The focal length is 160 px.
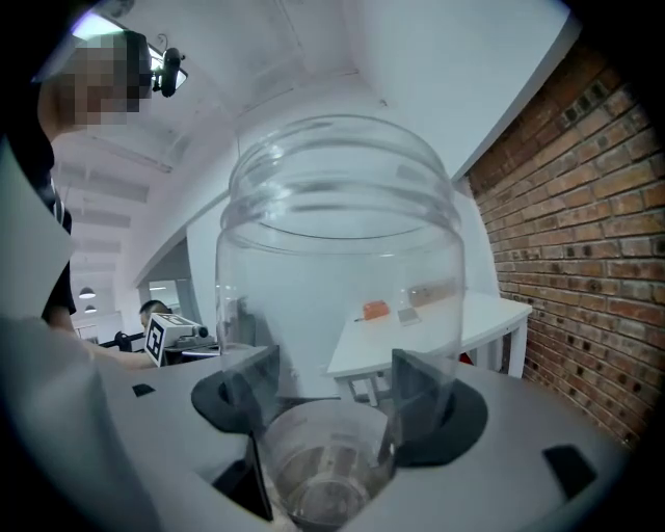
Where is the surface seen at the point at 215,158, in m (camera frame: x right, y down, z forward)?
(-1.312, -1.222, 1.302)

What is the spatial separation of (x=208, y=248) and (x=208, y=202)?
486 mm

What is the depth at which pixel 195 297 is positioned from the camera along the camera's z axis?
56.32 inches

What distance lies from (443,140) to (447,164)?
0.133 m

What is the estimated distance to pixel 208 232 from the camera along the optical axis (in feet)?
4.481

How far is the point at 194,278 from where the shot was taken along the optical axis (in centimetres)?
142.9

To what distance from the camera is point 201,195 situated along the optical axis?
1.345 meters

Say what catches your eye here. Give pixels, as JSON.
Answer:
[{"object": "clear cup", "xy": [342, 260]}]

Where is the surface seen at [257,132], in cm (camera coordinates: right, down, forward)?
(-74.5, -133.0, 117.3)

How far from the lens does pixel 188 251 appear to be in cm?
145.9

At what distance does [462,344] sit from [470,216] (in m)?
0.773

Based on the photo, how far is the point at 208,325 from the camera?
4.546 feet

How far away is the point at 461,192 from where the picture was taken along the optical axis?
74.5cm

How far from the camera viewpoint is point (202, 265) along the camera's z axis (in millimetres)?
1391
